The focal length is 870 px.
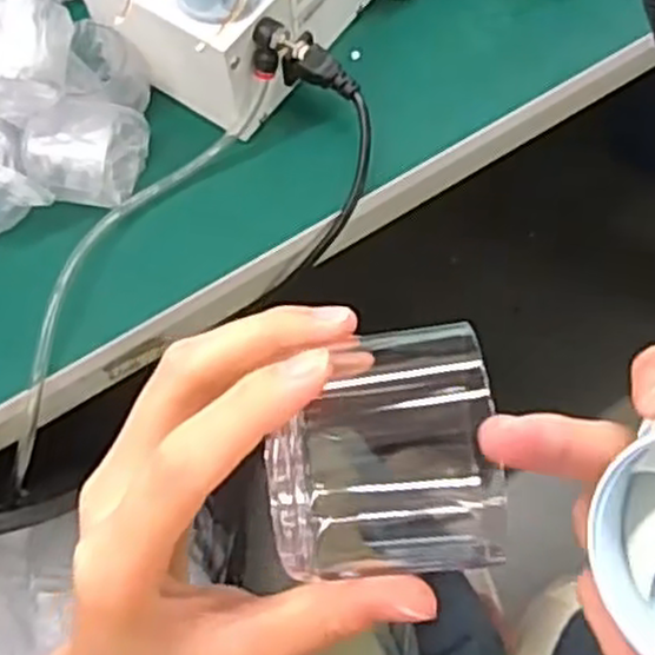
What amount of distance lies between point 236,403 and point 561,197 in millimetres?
1198

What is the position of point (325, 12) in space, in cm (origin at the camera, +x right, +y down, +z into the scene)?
(-0.1, -21.7, 56.8)

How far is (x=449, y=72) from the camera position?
24.07 inches

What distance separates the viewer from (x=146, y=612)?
9.34 inches

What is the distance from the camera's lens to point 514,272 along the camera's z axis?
4.436ft

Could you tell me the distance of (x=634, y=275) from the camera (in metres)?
1.36

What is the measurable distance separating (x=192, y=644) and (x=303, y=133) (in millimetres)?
398

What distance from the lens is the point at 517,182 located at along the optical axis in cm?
130.4

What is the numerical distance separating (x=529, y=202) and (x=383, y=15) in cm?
76.4

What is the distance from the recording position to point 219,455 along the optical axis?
20.9 cm

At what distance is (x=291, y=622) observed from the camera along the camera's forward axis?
243 millimetres

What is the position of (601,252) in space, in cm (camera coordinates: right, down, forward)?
(42.7, -12.1, 135.4)

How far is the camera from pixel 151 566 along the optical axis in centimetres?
22.5

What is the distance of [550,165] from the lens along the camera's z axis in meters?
1.30

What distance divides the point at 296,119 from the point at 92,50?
5.90 inches

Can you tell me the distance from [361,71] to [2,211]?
0.854 feet

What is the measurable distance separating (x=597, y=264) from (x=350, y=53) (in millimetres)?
861

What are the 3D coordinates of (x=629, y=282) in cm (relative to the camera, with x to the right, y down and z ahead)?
(47.3, -7.6, 136.8)
